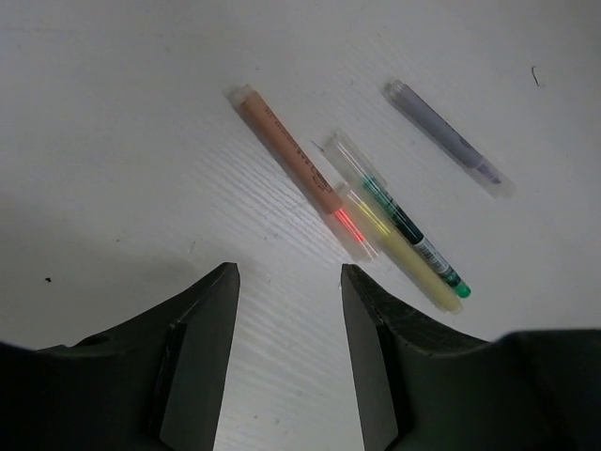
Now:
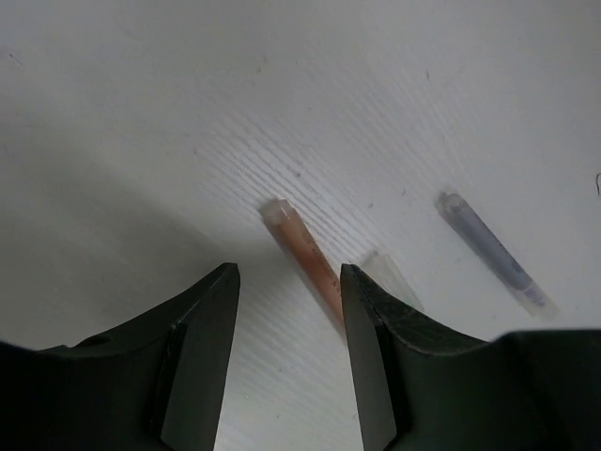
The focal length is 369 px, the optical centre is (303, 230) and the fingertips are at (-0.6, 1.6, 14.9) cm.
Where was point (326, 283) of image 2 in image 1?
[292, 154]
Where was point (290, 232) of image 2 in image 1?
[253, 108]
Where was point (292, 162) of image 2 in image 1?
[251, 58]
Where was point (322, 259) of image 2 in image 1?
[285, 131]
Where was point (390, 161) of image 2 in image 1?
[335, 56]
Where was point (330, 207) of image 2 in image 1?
[287, 93]
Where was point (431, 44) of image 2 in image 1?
out of view
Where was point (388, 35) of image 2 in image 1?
out of view
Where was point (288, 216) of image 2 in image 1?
[251, 96]
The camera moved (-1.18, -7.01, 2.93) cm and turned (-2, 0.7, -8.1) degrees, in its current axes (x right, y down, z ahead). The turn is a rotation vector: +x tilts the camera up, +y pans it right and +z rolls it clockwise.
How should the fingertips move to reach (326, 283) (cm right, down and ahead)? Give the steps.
Match in image 1: (292, 154)
Lens distortion: small
With the camera's turn undone = (292, 154) rotated by (2, -0.7, 8.1) degrees = (299, 139)
Disparity in y = 139 - 283 = -144 px
Pixels from centre = 139 - 230 = -91 px
Depth = (focal length * move down - pixels from centre * move ahead) / disparity = (369 * (-7.01) - (-91) * 2.93) / (-144) = (-2586.69 - (-266.63)) / (-144) = -2320.06 / (-144) = 16.1 cm
Right of the camera = (x - centre x) * depth / focal length = (326 - 303) * 16.1 / 369 = 1.0 cm
Down from the camera = (y - centre y) * depth / focal length = (283 - 230) * 16.1 / 369 = 2.3 cm
From the fingertips = (right, down, depth) - fingertips = (1.0, 2.3, 16.1) - (-0.6, 1.6, 14.9) = (1.6, 0.7, 1.2) cm
Would the fingertips close on that exact spot? maybe
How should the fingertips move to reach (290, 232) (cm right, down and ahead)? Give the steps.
Match in image 1: (253, 108)
Lens distortion: small
With the camera's turn undone = (253, 108) rotated by (2, -0.7, 8.1) degrees = (267, 87)
Disparity in y = 87 - 232 = -145 px
Pixels from centre = 87 - 230 = -143 px
Depth = (focal length * move down - pixels from centre * move ahead) / disparity = (369 * (-7.01) - (-143) * 2.93) / (-145) = (-2586.69 - (-418.99)) / (-145) = -2167.7 / (-145) = 14.9 cm
Right of the camera = (x - centre x) * depth / focal length = (290 - 303) * 14.9 / 369 = -0.5 cm
Down from the camera = (y - centre y) * depth / focal length = (232 - 230) * 14.9 / 369 = 0.1 cm
From the fingertips = (right, down, depth) - fingertips = (-0.5, 0.1, 14.9) - (-0.6, 1.6, 14.9) = (0.1, -1.5, 0.0) cm
Would the fingertips close on that exact spot? maybe
